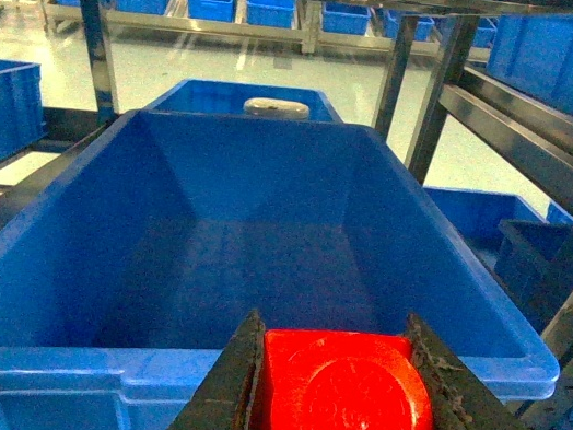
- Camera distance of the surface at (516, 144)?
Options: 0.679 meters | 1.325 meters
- 0.679 meters
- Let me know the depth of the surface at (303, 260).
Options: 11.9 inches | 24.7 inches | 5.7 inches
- 24.7 inches
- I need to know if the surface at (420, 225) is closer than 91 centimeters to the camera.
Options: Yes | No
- Yes
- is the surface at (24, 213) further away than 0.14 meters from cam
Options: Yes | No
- Yes
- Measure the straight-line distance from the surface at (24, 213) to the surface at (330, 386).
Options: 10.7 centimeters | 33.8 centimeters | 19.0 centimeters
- 33.8 centimeters
